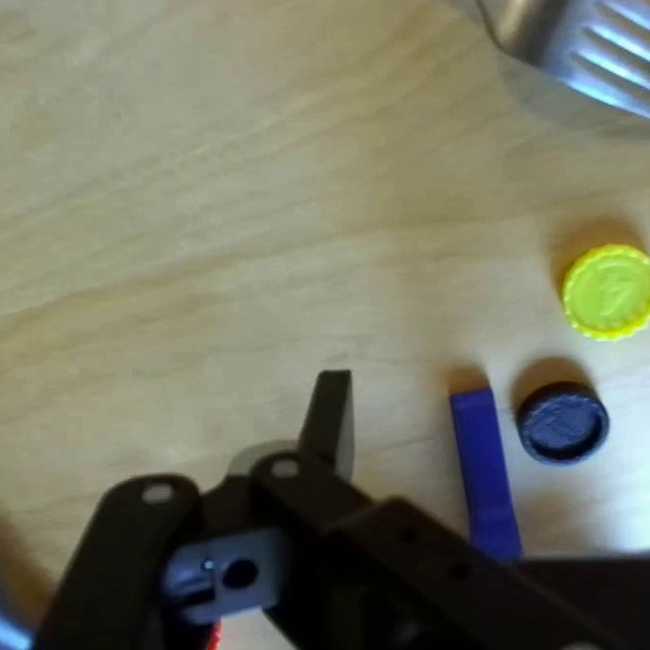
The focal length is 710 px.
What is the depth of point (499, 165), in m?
0.21
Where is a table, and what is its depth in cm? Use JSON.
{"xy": [175, 193], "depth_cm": 21.1}
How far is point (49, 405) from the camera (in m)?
0.24
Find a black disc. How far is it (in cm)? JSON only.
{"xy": [563, 424], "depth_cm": 24.6}
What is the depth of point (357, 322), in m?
0.23
